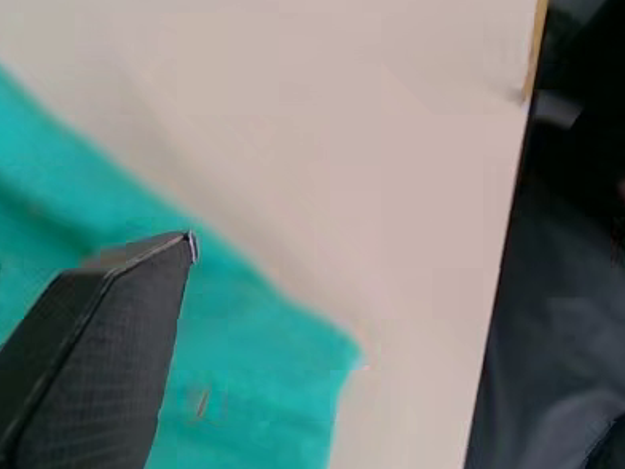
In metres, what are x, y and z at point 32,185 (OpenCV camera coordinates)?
(-0.082, -0.015, 0.191)

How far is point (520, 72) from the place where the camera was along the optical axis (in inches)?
11.26

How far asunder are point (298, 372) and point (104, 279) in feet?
0.393

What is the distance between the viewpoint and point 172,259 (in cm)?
10.0

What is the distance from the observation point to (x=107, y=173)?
0.200 m

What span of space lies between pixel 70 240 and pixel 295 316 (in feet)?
0.231

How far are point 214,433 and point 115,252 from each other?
100mm

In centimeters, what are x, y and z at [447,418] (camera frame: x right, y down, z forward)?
(4.5, 6.2, 21.0)

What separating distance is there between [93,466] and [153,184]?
0.154m

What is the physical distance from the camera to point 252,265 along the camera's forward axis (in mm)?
210

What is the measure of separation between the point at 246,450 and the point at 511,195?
0.150m

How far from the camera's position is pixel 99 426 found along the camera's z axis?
75 mm

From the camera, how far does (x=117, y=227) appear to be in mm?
192

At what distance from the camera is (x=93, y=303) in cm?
7.4

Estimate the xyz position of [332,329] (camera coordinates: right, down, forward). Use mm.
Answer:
(7, 30, 202)

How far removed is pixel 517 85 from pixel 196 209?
0.534 feet

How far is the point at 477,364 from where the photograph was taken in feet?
0.727

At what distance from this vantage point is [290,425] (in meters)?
0.186
